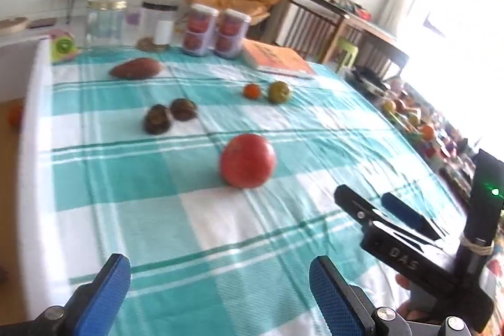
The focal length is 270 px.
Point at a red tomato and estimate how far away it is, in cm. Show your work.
Location: (248, 161)
Endpoints: (219, 161), (276, 161)
Apparent span = 276 - 219 = 57 px
True span: about 6.7 cm
Distance from the camera = focal length * true span / apparent span = 270 * 6.7 / 57 = 31.7 cm
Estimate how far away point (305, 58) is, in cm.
222.5
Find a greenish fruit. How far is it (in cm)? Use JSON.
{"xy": [279, 91], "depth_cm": 49.9}
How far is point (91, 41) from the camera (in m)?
0.471
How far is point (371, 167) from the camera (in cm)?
47.4
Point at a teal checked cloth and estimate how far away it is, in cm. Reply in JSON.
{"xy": [178, 227], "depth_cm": 27.8}
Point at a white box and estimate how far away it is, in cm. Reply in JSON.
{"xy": [28, 141], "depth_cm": 17.0}
